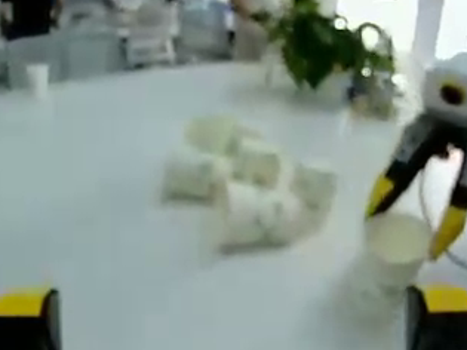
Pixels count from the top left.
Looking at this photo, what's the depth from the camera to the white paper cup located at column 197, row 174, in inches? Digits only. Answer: 15.8
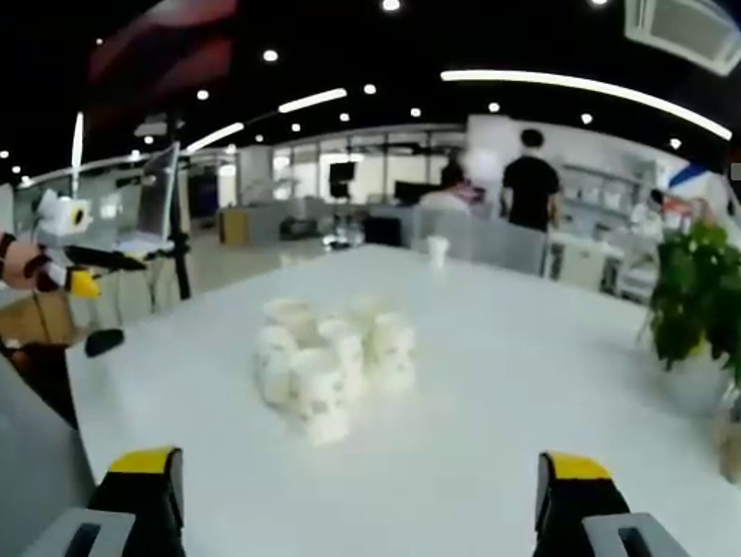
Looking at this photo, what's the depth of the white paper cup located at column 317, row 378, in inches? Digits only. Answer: 11.3
